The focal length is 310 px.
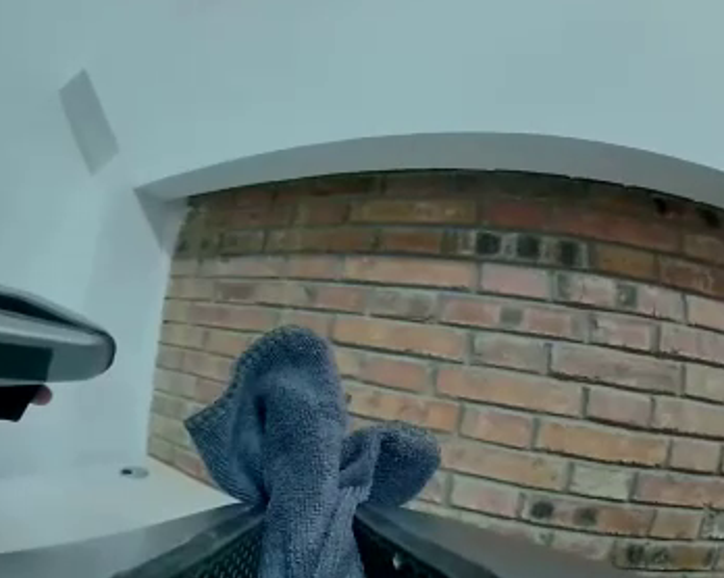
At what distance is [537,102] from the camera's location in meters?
0.42

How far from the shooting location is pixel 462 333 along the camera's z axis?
509 mm

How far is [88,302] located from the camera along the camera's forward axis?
1.736 feet

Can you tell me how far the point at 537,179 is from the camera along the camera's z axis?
540 mm

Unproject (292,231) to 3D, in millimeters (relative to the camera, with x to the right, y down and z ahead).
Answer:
(-142, -122, 649)

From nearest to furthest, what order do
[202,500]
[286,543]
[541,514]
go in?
[286,543]
[541,514]
[202,500]

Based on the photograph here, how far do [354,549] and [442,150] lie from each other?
0.52 metres

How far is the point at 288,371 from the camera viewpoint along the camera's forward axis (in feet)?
0.34

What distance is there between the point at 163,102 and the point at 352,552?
0.90 meters

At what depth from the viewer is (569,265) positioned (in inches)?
19.40

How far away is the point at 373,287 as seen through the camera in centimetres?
57.0

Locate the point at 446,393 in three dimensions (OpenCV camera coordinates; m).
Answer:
(0.139, 0.164, 0.488)

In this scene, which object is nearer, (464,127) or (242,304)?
(464,127)

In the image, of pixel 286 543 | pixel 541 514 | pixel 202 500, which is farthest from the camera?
pixel 202 500

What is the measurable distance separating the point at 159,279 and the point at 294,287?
39.1 cm

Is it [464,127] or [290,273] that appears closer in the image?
[464,127]

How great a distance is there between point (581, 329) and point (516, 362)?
0.387ft

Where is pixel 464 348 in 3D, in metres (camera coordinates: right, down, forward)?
(0.168, 0.092, 0.502)

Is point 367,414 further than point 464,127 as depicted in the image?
Yes

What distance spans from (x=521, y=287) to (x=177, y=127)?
77.1cm

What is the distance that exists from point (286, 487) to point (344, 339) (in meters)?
0.47

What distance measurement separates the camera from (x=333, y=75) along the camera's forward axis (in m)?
0.53

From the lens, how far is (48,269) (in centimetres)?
45.9
